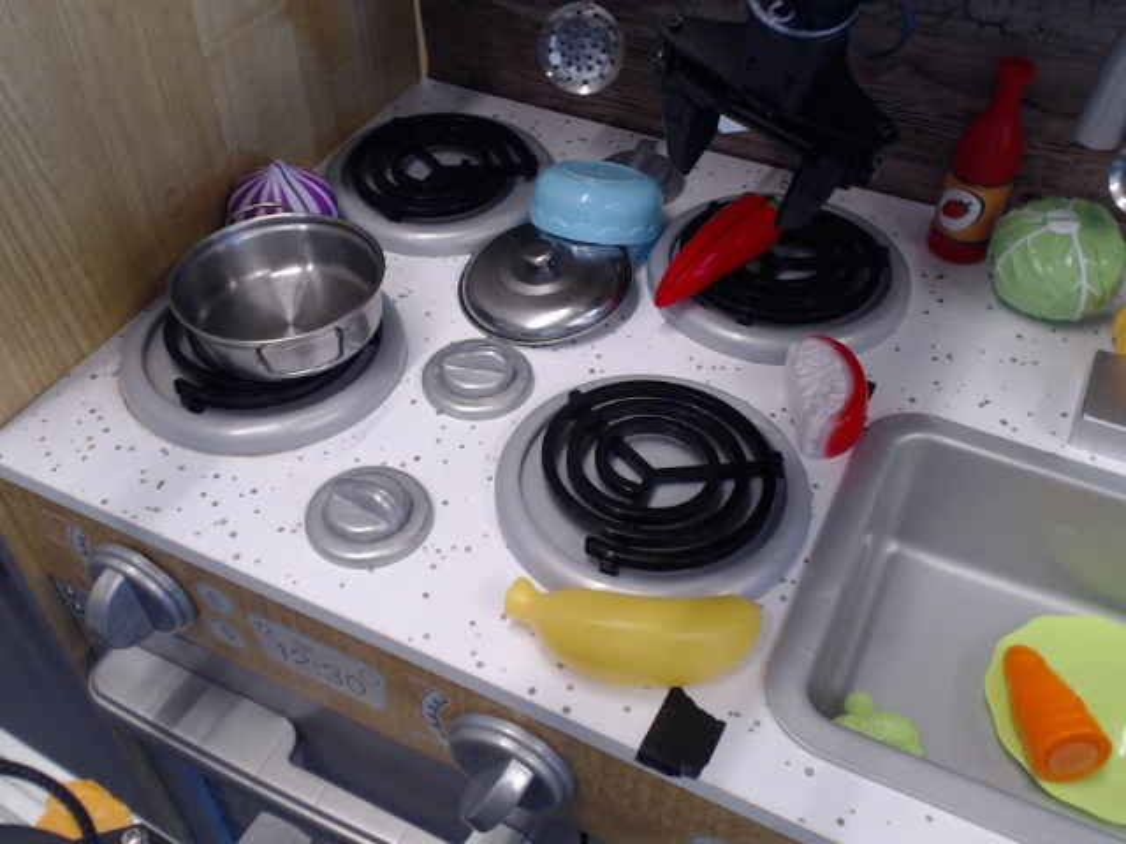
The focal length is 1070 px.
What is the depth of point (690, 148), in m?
0.459
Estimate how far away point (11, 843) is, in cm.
25.4
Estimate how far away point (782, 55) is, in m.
0.384
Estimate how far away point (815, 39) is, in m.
0.364
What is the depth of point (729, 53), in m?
0.415
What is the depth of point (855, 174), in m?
0.422
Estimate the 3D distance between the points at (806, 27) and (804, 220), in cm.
10.3
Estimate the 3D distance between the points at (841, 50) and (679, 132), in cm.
7.2
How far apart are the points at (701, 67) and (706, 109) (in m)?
0.024
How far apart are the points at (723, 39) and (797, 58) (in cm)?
4.6
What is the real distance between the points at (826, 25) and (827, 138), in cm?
6.5
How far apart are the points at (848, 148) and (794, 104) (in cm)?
2.9
